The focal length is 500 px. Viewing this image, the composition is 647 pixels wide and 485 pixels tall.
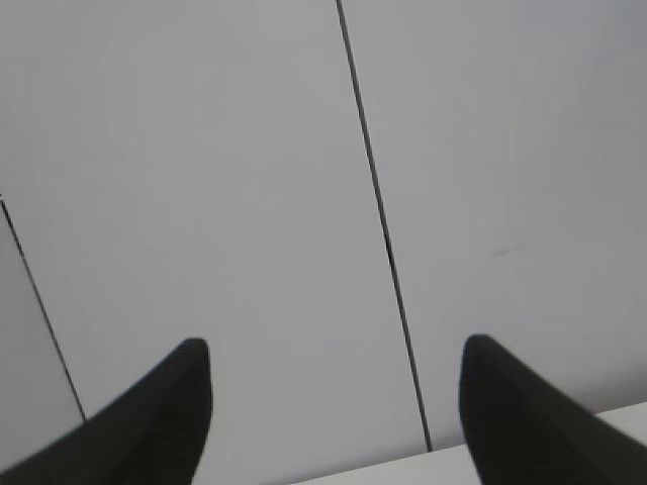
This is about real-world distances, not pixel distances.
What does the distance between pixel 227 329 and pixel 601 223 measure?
1.468ft

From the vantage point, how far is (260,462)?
623 mm

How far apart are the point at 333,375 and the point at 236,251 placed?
193 mm

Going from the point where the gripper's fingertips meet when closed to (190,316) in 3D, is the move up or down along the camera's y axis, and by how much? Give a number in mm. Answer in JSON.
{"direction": "down", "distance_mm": 70}

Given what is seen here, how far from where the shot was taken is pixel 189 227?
553 millimetres

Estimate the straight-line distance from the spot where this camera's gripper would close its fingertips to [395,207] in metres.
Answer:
0.45

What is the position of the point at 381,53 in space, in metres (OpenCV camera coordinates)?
(0.060, -0.179, 0.516)

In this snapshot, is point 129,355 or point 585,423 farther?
point 129,355

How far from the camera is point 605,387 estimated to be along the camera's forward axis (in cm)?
63.2

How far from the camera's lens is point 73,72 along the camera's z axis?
1.682 feet

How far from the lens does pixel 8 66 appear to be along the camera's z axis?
509mm

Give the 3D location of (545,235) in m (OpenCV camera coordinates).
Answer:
(0.255, 0.011, 0.575)

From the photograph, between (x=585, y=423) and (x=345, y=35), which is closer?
(x=585, y=423)

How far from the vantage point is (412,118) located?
0.53 meters

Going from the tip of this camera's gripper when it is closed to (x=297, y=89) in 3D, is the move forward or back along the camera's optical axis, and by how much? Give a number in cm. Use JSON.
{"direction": "forward", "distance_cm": 40.4}

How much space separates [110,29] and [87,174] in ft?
0.49

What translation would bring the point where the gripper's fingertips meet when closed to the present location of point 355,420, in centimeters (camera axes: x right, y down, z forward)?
(3.7, 20.6, 50.0)

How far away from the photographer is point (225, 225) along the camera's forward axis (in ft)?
1.82

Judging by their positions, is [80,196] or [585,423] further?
[80,196]

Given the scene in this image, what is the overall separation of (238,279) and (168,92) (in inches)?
8.49

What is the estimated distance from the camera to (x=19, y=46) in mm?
506

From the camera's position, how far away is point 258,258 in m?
0.56

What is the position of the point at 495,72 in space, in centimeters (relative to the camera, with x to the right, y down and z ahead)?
(18.1, -16.2, 52.6)

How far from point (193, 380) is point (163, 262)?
481 mm

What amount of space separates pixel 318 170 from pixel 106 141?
0.23 meters
